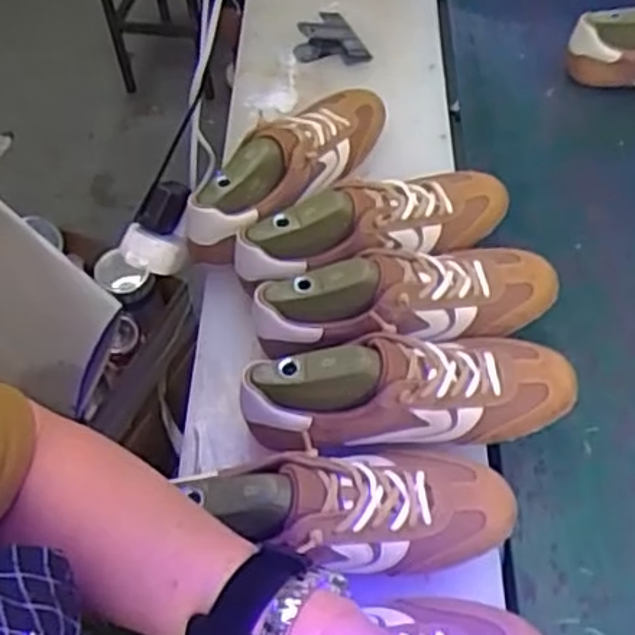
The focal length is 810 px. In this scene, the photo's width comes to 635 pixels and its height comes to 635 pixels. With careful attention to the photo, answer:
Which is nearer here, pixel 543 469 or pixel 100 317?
pixel 543 469

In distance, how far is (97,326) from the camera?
3.582 ft

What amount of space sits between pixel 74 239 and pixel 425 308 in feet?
2.766

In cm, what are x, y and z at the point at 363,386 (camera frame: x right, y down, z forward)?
(3.4, 5.0, 60.1)

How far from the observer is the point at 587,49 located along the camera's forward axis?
927 millimetres

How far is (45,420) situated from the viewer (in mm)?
433

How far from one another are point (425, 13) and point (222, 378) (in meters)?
0.572

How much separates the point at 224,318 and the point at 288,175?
0.144 m

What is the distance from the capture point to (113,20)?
2068 mm

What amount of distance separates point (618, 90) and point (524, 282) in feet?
1.347

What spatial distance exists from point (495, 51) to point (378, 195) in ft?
1.339

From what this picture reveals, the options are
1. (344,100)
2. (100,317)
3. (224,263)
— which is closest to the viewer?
(224,263)

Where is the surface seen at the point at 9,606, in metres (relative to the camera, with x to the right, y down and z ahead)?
(-0.108, 0.101, 0.299)

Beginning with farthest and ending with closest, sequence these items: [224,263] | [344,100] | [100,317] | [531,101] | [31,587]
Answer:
[100,317] → [531,101] → [344,100] → [224,263] → [31,587]

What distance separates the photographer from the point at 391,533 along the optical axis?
1.839 feet

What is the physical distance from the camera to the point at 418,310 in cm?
65.1

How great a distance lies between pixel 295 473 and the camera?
22.19 inches

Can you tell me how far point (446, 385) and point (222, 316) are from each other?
221 mm

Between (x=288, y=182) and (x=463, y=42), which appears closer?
(x=288, y=182)

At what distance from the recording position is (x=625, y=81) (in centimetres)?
94.6

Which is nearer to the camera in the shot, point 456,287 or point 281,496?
point 281,496

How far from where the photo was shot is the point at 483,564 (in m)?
0.601

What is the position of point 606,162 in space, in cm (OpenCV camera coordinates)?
(31.8, -17.0, 87.2)
